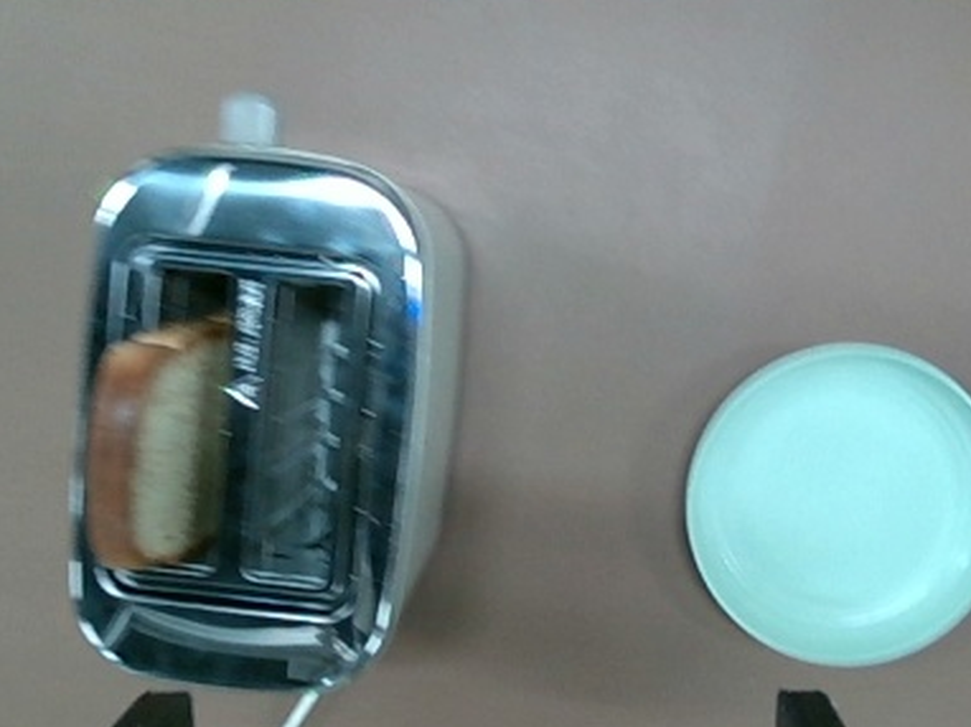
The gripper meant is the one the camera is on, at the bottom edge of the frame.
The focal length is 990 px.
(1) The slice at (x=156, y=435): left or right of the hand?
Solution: left
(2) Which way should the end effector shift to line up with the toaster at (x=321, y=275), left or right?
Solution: left
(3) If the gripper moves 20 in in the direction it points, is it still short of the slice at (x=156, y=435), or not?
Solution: no
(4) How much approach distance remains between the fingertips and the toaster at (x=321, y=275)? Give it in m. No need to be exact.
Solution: 0.28
